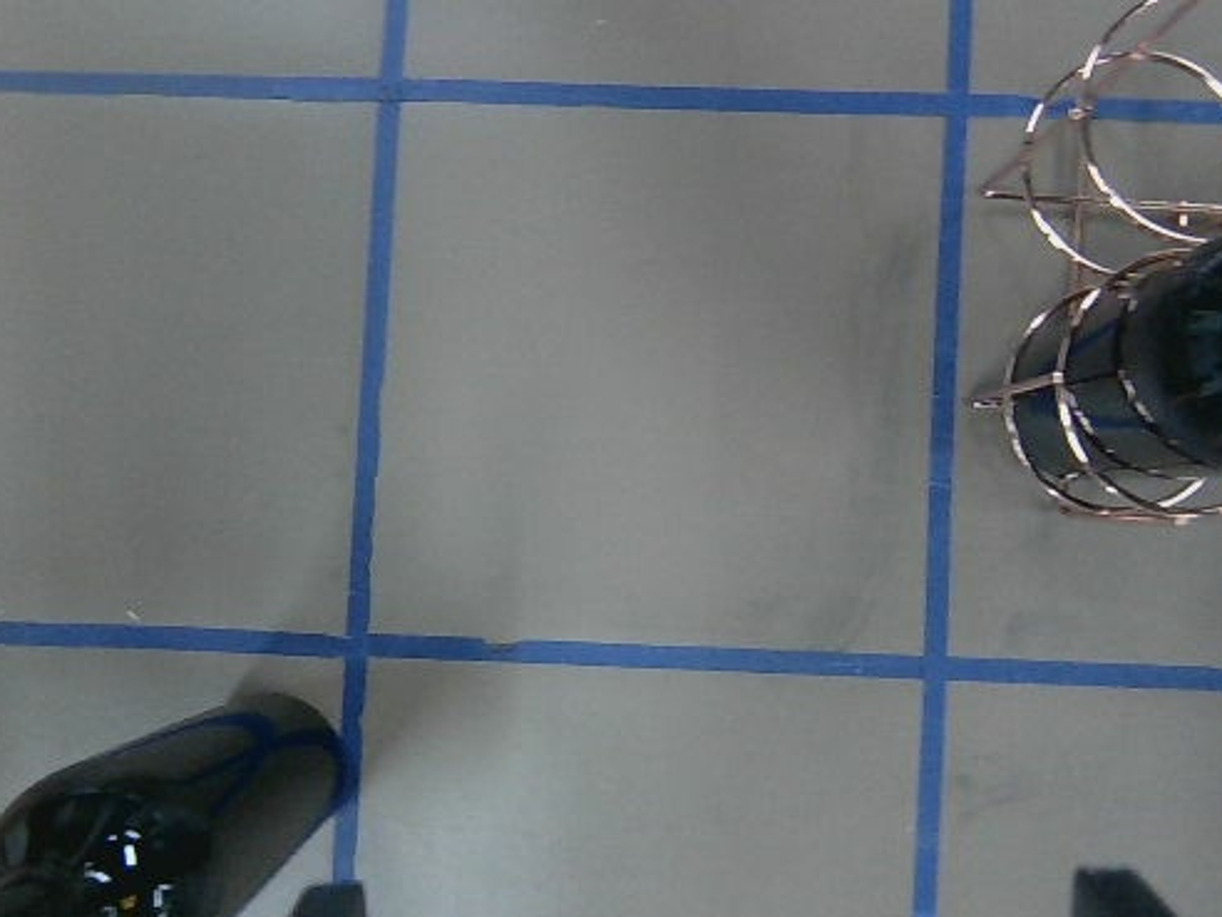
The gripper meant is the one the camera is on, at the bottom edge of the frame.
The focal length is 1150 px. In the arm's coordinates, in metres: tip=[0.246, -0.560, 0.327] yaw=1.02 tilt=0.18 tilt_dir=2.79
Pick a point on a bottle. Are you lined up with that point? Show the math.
Bottle: pixel (115, 868)
Spot straight below the gripper: (687, 680)
Offset right in the image ≈ -0.162 m
Offset up in the image ≈ -0.034 m
Image right, in the arm's axes = (cos(yaw), sin(yaw)) = (cos(1.02), sin(1.02)) = (0.523, 0.852)
Image up, in the arm's axes = (-sin(yaw), cos(yaw)) = (-0.852, 0.523)
Move = offset right · image right + offset up · image up = -0.162 · (0.523, 0.852) + (-0.034) · (-0.852, 0.523) = (-0.056, -0.156) m
Target = tip + move = (0.246, -0.560) + (-0.056, -0.156) = (0.190, -0.716) m
Distance to move = √((-0.056)² + (-0.156)²) = 0.166 m
Lined up (within 0.02 m)? 0.166 ≥ 0.02, so no
